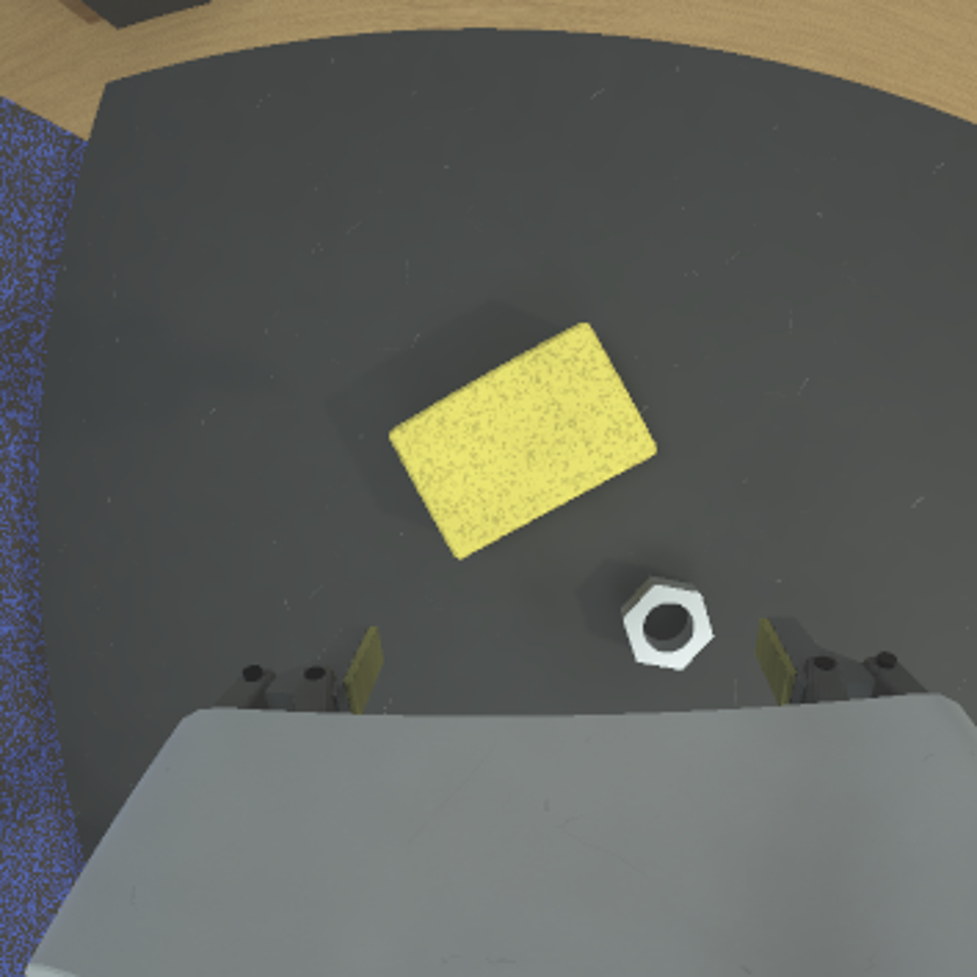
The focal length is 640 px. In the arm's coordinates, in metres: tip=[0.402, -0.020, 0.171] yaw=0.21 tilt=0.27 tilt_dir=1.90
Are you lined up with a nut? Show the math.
Nut: pixel (677, 644)
Where the gripper would land: (578, 542)
Offset right in the picture ≈ 0.048 m
Offset up in the picture ≈ -0.050 m
Picture right, in the arm's axes = (cos(yaw), sin(yaw)) = (cos(0.21), sin(0.21)) = (0.978, 0.208)
Picture up, in the arm's axes = (-sin(yaw), cos(yaw)) = (-0.208, 0.978)
Move = offset right × picture right + offset up × picture up = 0.048 × (0.978, 0.208) + (-0.050) × (-0.208, 0.978) = (0.057, -0.039) m
New position = tip + move = (0.402, -0.020) + (0.057, -0.039) = (0.459, -0.059) m
Length of the move = √(0.057² + (-0.039)²) = 0.069 m
Lined up (within 0.02 m)? 0.069 ≥ 0.02, so no
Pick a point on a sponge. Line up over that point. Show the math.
Sponge: pixel (522, 440)
Where the gripper would land: (578, 542)
Offset right in the picture ≈ -0.022 m
Offset up in the picture ≈ 0.050 m
Picture right, in the arm's axes = (cos(yaw), sin(yaw)) = (cos(0.21), sin(0.21)) = (0.978, 0.208)
Picture up, in the arm's axes = (-sin(yaw), cos(yaw)) = (-0.208, 0.978)
Move = offset right × picture right + offset up × picture up = -0.022 × (0.978, 0.208) + 0.050 × (-0.208, 0.978) = (-0.032, 0.044) m
New position = tip + move = (0.402, -0.020) + (-0.032, 0.044) = (0.370, 0.024) m
Length of the move = √((-0.032)² + 0.044²) = 0.054 m
Lined up before moving (within 0.02 m)? 0.054 ≥ 0.02, so no
